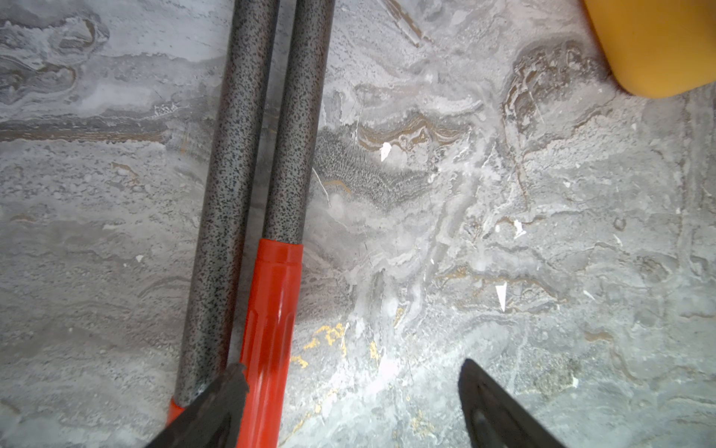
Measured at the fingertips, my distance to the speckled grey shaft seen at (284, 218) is 7.5 cm.
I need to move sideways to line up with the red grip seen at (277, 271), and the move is 3.9 cm left.
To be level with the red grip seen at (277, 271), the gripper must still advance 4.5 cm.
